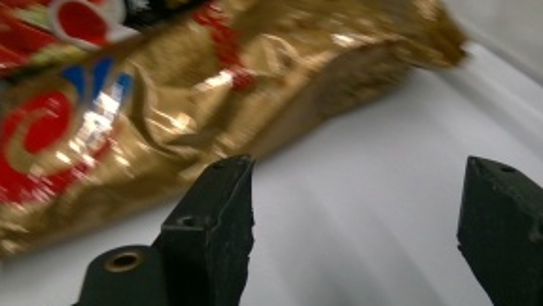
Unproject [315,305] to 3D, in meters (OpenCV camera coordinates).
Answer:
(0.013, 0.046, 0.124)

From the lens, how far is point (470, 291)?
0.116 m

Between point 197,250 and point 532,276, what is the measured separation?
0.186 ft

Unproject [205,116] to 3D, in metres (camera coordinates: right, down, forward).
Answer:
(-0.022, -0.013, 0.146)

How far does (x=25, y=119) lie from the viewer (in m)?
0.156

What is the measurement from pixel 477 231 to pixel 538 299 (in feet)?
0.070

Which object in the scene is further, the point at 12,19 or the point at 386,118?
the point at 12,19

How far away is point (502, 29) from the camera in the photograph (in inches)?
6.14

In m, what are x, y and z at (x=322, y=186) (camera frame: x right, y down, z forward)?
(0.019, 0.012, 0.150)

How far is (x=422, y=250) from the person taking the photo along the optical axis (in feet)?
0.416

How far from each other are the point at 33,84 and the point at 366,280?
145 millimetres

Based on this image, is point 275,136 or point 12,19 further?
point 12,19

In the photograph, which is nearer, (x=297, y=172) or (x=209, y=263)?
(x=209, y=263)

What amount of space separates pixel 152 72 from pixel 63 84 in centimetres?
3.5

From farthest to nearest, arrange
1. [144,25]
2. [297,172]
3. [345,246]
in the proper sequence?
[144,25] > [297,172] > [345,246]

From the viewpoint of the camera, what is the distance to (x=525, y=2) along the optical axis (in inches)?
5.45

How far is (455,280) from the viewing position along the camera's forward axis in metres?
0.119

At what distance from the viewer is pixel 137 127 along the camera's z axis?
0.146 metres

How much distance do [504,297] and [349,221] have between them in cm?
6.7

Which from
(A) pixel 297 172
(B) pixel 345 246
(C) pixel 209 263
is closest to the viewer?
(C) pixel 209 263

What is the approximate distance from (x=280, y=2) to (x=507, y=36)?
92 mm

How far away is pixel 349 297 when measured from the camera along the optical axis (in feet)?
0.405

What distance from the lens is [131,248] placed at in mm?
69
